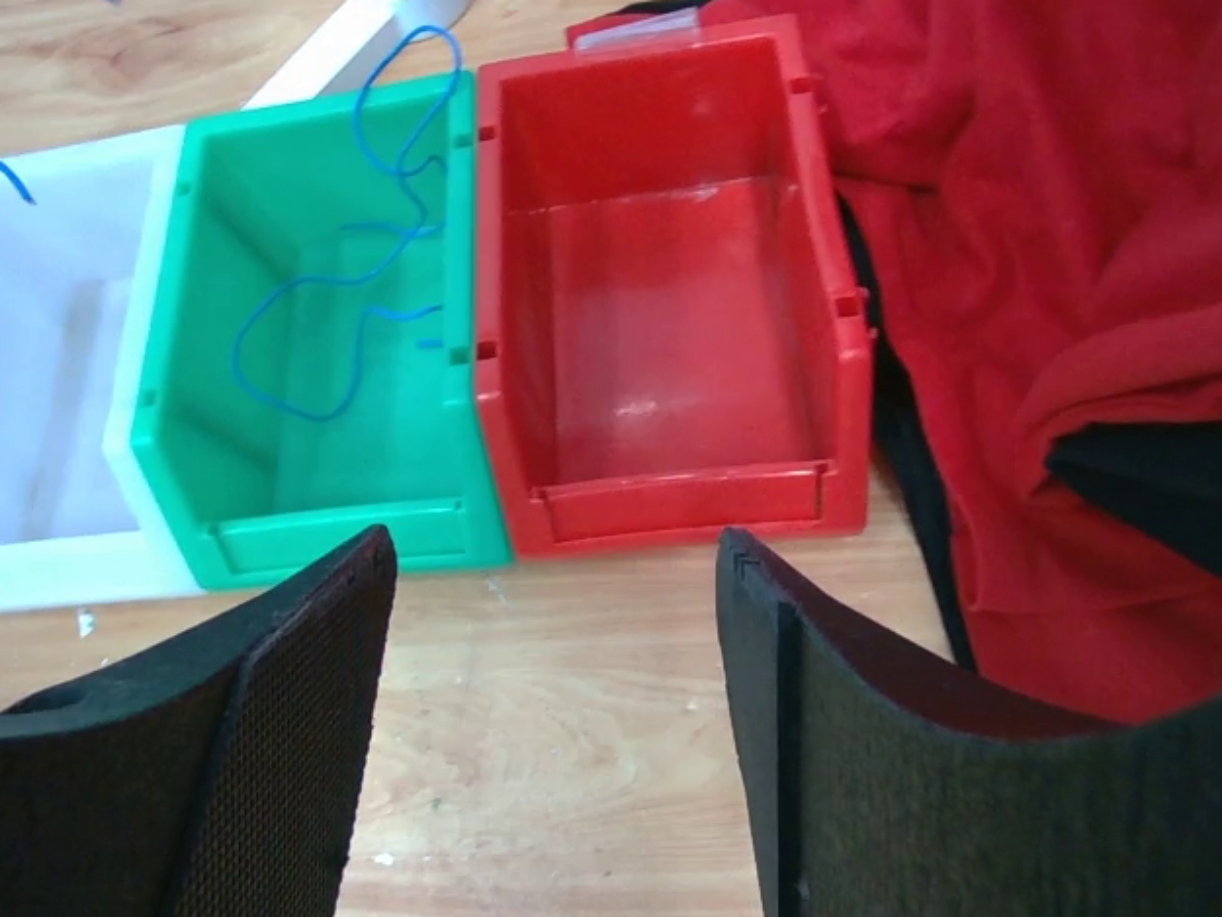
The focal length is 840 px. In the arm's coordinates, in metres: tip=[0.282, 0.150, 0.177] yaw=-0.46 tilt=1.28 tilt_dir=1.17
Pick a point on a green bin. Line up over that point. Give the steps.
Green bin: pixel (272, 481)
Going straight down, the gripper lands at: (665, 682)
Offset right in the picture ≈ -0.161 m
Offset up in the picture ≈ 0.084 m
Picture right, in the arm's axes = (cos(yaw), sin(yaw)) = (cos(-0.46), sin(-0.46)) = (0.896, -0.444)
Picture up, in the arm's axes = (-sin(yaw), cos(yaw)) = (0.444, 0.896)
Move = offset right · picture right + offset up · picture up = -0.161 · (0.896, -0.444) + 0.084 · (0.444, 0.896) = (-0.107, 0.147) m
Target = tip + move = (0.282, 0.150) + (-0.107, 0.147) = (0.175, 0.297) m
Distance to move = √((-0.107)² + 0.147²) = 0.182 m
Lined up before the move (within 0.02 m)? 0.182 ≥ 0.02, so no
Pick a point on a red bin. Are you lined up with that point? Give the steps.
Red bin: pixel (669, 296)
Going straight down, the gripper lands at: (665, 682)
Offset right in the picture ≈ 0.007 m
Offset up in the picture ≈ 0.156 m
Picture right, in the arm's axes = (cos(yaw), sin(yaw)) = (cos(-0.46), sin(-0.46)) = (0.896, -0.444)
Picture up, in the arm's axes = (-sin(yaw), cos(yaw)) = (0.444, 0.896)
Move = offset right · picture right + offset up · picture up = 0.007 · (0.896, -0.444) + 0.156 · (0.444, 0.896) = (0.076, 0.137) m
Target = tip + move = (0.282, 0.150) + (0.076, 0.137) = (0.358, 0.287) m
Distance to move = √(0.076² + 0.137²) = 0.157 m
Lined up (within 0.02 m)? 0.157 ≥ 0.02, so no
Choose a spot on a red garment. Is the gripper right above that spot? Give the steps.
Red garment: pixel (1131, 149)
Going straight down, the gripper lands at: (665, 682)
Offset right in the picture ≈ 0.184 m
Offset up in the picture ≈ 0.184 m
Picture right, in the arm's axes = (cos(yaw), sin(yaw)) = (cos(-0.46), sin(-0.46)) = (0.896, -0.444)
Picture up, in the arm's axes = (-sin(yaw), cos(yaw)) = (0.444, 0.896)
Move = offset right · picture right + offset up · picture up = 0.184 · (0.896, -0.444) + 0.184 · (0.444, 0.896) = (0.247, 0.083) m
Target = tip + move = (0.282, 0.150) + (0.247, 0.083) = (0.529, 0.233) m
Distance to move = √(0.247² + 0.083²) = 0.261 m
Lined up (within 0.02 m)? 0.261 ≥ 0.02, so no
